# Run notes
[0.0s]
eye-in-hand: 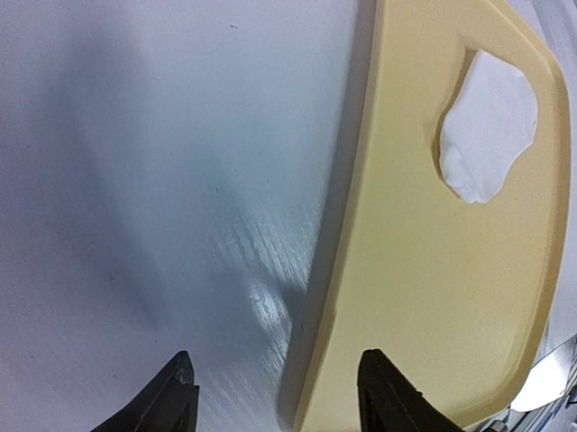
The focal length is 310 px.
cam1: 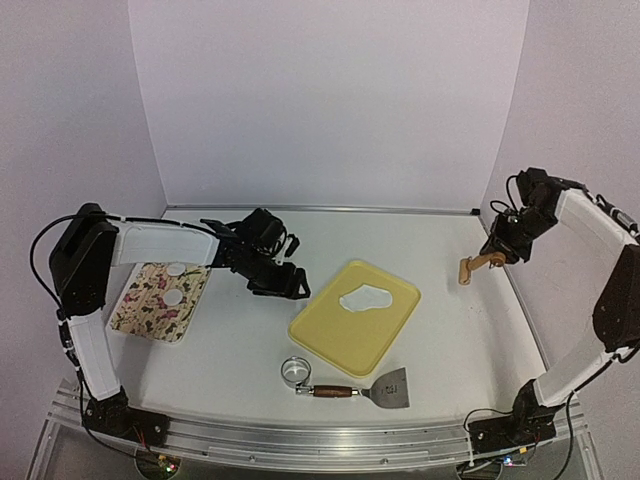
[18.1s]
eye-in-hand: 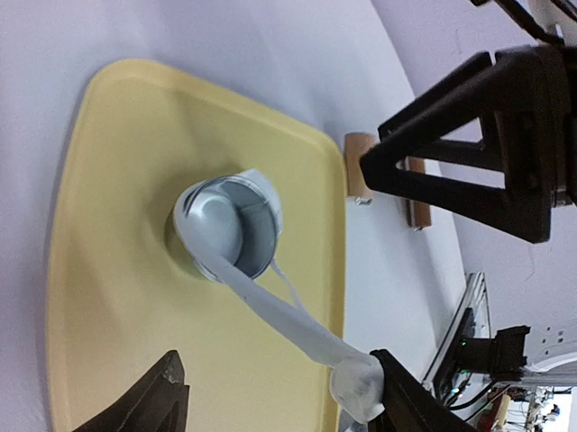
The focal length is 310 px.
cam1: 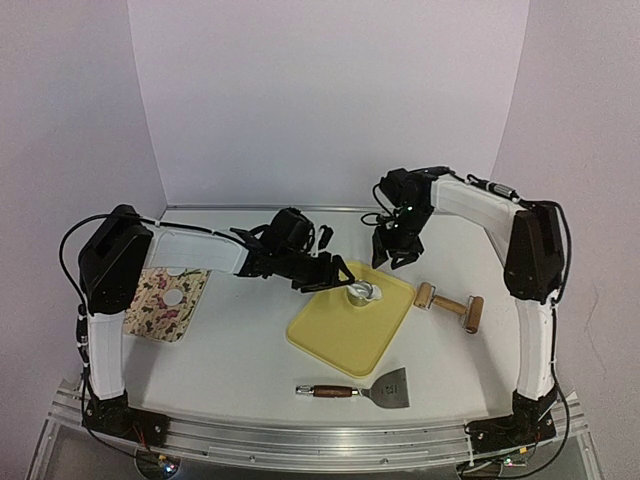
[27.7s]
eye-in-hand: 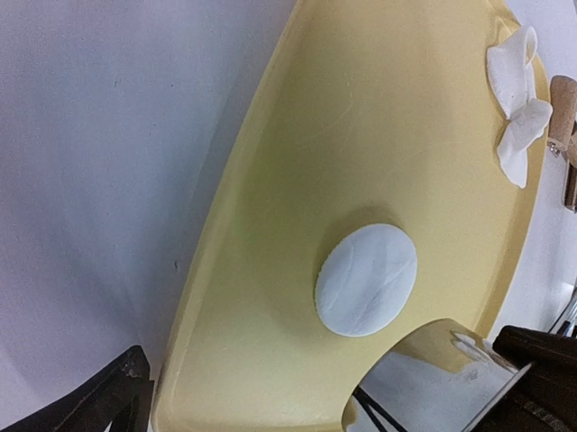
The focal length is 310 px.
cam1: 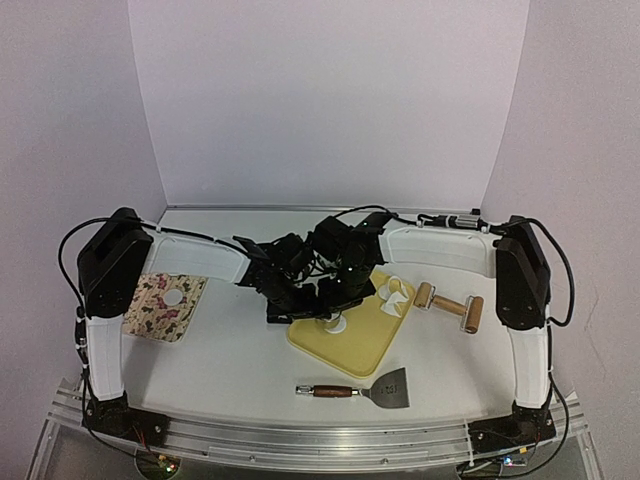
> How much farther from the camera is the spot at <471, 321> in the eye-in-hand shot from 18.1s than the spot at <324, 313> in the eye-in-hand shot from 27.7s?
0.352 m.
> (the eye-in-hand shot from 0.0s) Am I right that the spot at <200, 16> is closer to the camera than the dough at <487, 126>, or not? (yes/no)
Yes.
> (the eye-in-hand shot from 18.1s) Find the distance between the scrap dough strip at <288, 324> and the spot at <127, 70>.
0.175 m.
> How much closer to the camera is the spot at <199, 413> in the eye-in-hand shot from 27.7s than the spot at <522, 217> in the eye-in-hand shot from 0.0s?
0.053 m.
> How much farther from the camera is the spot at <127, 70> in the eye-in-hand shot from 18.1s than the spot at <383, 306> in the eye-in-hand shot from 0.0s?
0.036 m.
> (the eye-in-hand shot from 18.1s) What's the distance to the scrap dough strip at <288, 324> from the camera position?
0.100 m.
